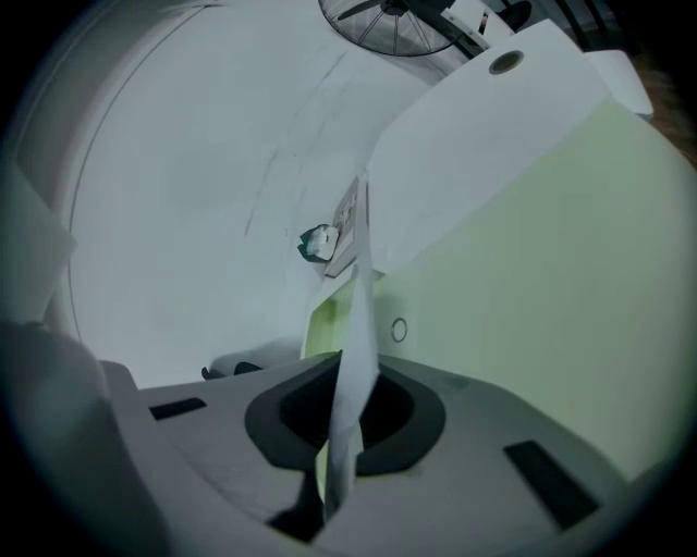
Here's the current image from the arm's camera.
> Say which is nearer to the lens: the point at (245, 314) or the point at (308, 254).
point at (308, 254)
> Quick one: depth of the point at (239, 139)? I need it in cm.
42.7
> Which is at less depth: the point at (305, 349) or the point at (235, 305)?
point at (305, 349)
